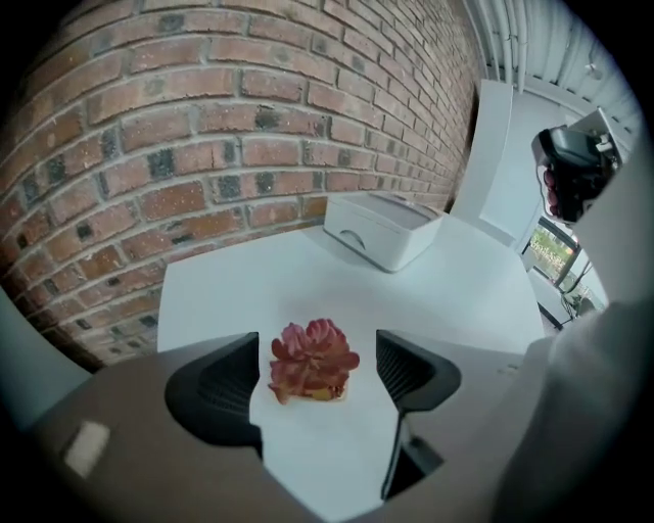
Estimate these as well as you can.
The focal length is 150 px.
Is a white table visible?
Yep.
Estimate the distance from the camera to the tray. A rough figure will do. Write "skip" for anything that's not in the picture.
Maybe 238 mm.
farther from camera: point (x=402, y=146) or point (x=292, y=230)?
The more distant is point (x=402, y=146).
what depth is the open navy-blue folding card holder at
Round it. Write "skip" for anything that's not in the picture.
skip
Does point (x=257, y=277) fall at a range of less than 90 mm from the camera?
Nope.
